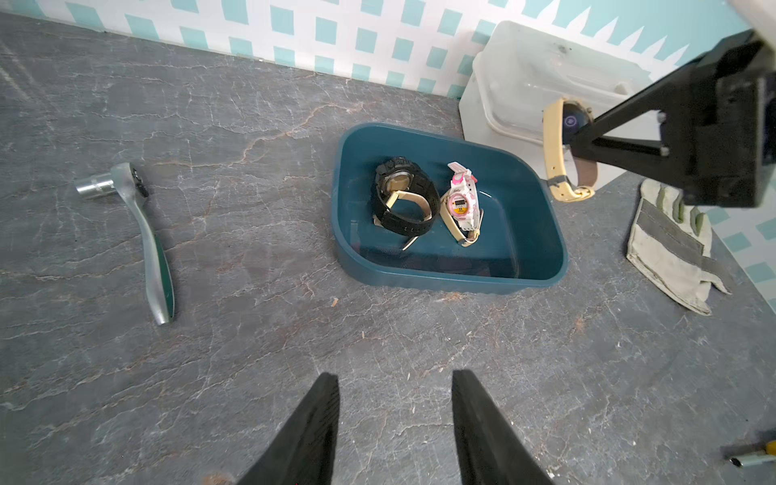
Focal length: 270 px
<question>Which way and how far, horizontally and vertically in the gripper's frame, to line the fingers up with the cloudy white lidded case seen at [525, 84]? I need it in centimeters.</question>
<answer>15.5 cm to the right, 9.1 cm up</answer>
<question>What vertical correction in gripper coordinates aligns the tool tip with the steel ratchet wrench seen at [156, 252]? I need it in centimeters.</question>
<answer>2.4 cm down</answer>
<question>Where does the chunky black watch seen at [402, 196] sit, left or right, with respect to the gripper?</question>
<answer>right</answer>
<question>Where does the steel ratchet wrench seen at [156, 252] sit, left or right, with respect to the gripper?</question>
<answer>left</answer>
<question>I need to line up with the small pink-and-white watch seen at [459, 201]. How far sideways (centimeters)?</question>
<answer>7.8 cm to the right</answer>
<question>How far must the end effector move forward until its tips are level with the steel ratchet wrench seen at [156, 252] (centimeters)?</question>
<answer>12.9 cm</answer>
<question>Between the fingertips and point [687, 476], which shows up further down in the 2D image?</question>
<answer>point [687, 476]</answer>
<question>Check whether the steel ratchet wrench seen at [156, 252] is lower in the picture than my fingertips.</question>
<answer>no</answer>
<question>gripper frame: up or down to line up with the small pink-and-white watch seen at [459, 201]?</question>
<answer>down</answer>
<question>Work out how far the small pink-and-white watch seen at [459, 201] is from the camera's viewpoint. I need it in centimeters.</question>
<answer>31.2 cm</answer>
